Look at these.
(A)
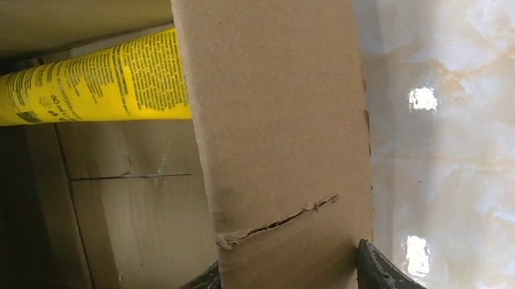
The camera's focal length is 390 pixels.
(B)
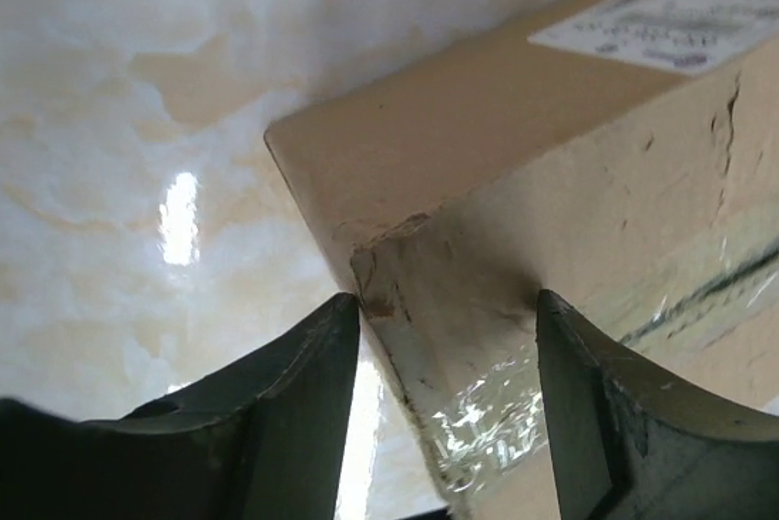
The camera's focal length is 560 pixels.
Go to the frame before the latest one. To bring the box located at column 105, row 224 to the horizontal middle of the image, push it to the right.
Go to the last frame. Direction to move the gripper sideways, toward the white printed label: right.
